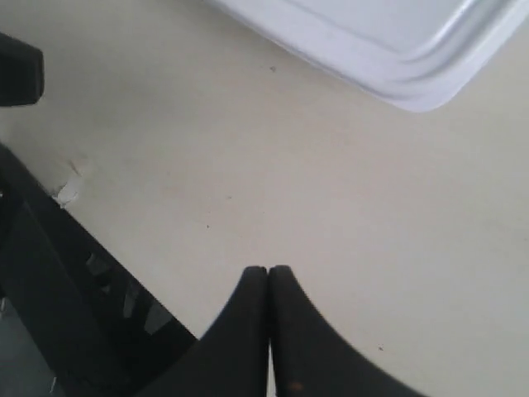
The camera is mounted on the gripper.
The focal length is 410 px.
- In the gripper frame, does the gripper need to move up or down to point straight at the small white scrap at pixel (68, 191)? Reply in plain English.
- For pointing at the small white scrap at pixel (68, 191), the required vertical shift in the gripper's frame is down.
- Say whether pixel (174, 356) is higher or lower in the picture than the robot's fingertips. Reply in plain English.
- Pixel (174, 356) is lower in the picture.
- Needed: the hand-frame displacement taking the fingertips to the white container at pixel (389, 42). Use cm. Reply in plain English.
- In the tool frame, the white container at pixel (389, 42) is offset from the fingertips by 4.9 centimeters to the right, 6.9 centimeters up and 6.8 centimeters forward.
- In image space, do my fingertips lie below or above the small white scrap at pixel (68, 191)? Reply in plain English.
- The fingertips appear below the small white scrap at pixel (68, 191) in the camera image.
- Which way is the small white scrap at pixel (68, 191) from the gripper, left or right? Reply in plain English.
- The small white scrap at pixel (68, 191) lies to the gripper's left.
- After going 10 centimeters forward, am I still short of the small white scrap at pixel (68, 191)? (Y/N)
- Y
